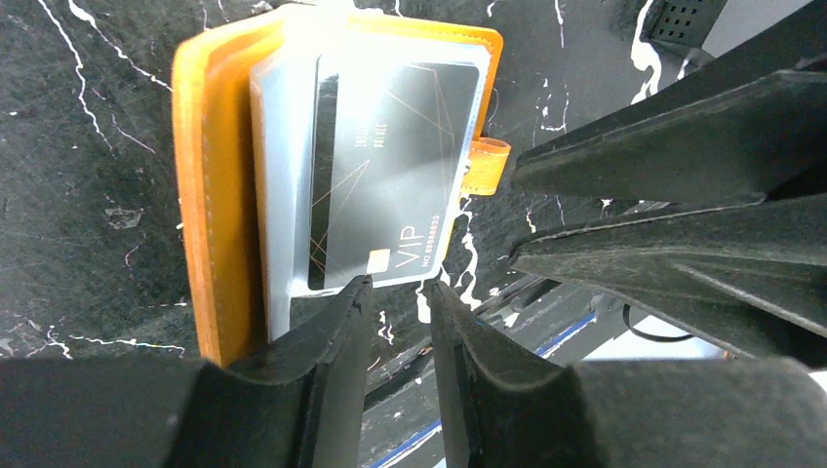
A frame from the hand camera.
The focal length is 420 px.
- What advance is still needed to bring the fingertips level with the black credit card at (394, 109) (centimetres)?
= 3.4
